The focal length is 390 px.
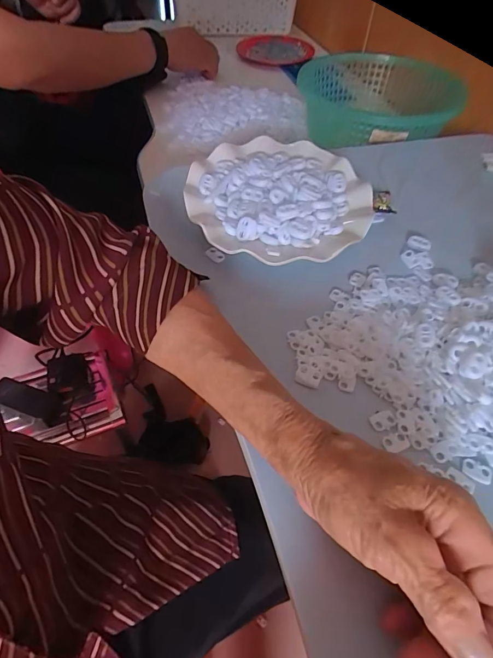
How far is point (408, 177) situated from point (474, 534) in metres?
0.375

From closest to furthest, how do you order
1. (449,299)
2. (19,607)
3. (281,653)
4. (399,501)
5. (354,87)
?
1. (399,501)
2. (19,607)
3. (449,299)
4. (354,87)
5. (281,653)

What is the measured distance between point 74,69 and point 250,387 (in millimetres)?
542

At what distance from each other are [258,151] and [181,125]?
0.315 meters

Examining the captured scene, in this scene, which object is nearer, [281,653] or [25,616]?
[25,616]

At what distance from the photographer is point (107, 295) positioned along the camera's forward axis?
27.0 cm

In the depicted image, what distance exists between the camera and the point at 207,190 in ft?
1.247

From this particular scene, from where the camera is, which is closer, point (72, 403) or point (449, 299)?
point (449, 299)

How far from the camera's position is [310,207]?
1.182 ft

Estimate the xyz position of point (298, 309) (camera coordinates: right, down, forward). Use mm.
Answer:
(45, -17, 335)

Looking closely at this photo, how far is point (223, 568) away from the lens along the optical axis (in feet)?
1.290

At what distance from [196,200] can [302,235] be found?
10.9 cm

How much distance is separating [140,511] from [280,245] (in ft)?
0.922

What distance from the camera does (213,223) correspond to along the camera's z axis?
360 mm

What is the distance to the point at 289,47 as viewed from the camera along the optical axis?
0.767 m

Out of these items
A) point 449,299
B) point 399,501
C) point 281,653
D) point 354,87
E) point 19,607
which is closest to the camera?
point 399,501

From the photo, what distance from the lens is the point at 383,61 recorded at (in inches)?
22.65

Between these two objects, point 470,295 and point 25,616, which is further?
point 470,295

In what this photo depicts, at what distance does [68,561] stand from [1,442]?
132 millimetres

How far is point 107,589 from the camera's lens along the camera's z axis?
1.042 ft

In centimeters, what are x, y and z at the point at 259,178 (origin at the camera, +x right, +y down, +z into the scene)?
(1.3, -14.9, 38.4)

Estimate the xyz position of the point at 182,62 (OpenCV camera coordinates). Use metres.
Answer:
(-0.138, -0.573, 0.836)

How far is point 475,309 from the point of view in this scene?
0.322 meters
